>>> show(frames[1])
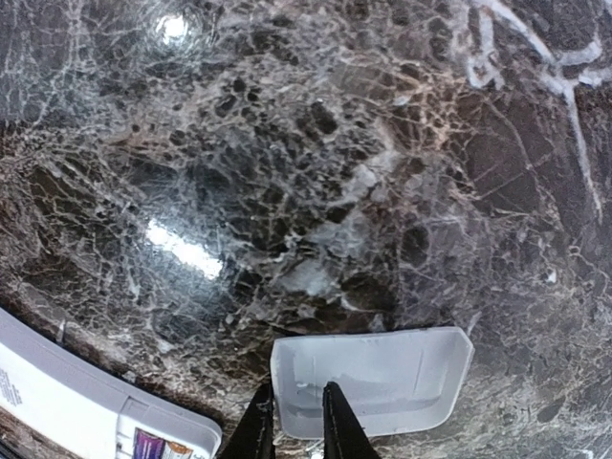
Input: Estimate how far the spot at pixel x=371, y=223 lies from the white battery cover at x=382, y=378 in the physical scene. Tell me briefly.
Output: ~4.9 centimetres
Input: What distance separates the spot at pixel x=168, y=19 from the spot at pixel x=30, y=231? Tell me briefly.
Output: Looks like 7.9 centimetres.
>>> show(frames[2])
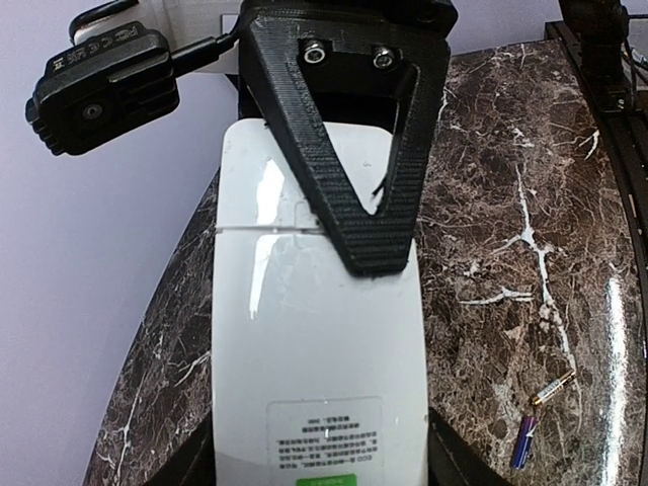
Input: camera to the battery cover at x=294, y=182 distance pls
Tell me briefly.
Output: Maybe 8.8 centimetres.
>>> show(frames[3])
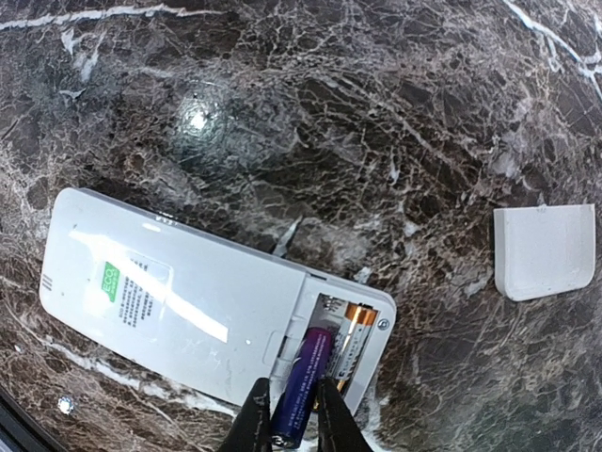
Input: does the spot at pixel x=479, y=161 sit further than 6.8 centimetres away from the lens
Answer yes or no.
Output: yes
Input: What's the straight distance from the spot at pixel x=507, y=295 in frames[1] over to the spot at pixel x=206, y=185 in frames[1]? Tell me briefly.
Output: Approximately 9.1 centimetres.
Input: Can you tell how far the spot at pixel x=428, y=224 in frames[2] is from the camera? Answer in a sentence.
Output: It's 37.9 centimetres away.
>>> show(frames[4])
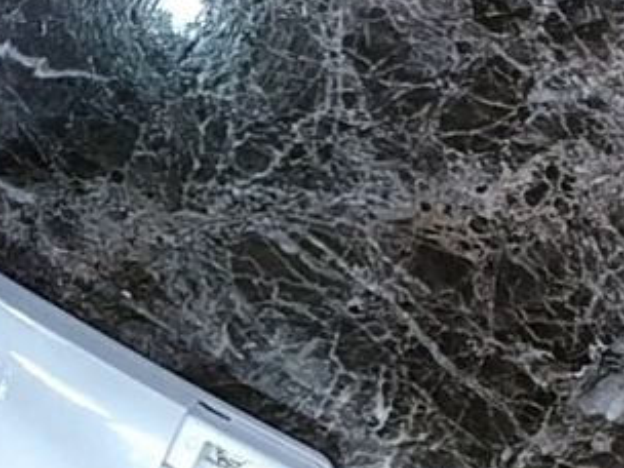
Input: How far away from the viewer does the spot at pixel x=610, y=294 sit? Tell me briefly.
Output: Around 14.2 centimetres.
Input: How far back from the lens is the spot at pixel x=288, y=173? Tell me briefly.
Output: Around 15.5 centimetres.
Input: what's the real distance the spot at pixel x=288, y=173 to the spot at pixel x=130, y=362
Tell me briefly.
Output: Estimated: 5.4 centimetres.
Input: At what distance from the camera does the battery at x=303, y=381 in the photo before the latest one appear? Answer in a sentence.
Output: That's 9.2 centimetres.
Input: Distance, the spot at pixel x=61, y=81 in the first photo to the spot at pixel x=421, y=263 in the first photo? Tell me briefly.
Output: Approximately 11.1 centimetres.
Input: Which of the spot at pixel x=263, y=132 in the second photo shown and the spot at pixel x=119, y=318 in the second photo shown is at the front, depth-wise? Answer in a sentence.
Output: The spot at pixel x=263, y=132 in the second photo shown is closer.
